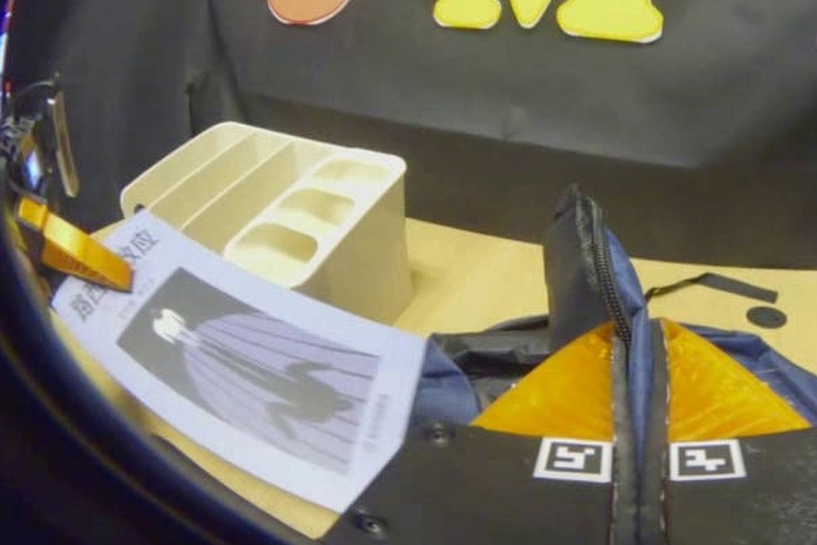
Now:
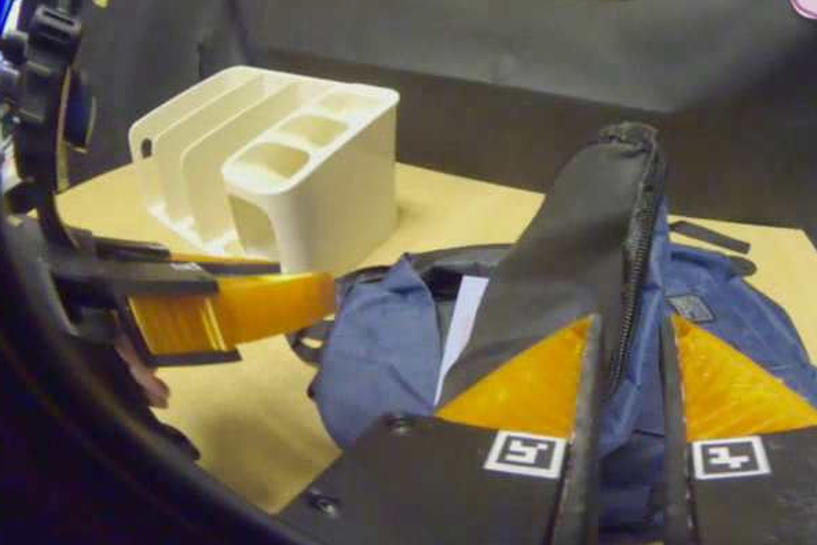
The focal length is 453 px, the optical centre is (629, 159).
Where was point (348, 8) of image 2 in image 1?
[342, 54]
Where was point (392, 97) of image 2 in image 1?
[398, 166]
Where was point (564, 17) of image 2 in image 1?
[577, 65]
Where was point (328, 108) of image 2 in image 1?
[329, 177]
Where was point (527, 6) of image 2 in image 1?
[536, 53]
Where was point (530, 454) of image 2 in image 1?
on the gripper
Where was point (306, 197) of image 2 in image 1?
[322, 290]
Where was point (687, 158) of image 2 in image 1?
[712, 210]
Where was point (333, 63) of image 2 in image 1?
[330, 115]
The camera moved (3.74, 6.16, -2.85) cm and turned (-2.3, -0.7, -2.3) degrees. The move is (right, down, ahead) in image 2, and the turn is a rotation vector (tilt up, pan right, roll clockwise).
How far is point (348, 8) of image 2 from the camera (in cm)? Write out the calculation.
In image 1: (342, 54)
Lens distortion: too large to triangulate
Estimated depth ~ 67.3 cm
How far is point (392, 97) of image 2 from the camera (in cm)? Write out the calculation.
In image 1: (398, 166)
Lens distortion: too large to triangulate
Estimated depth ~ 48.3 cm
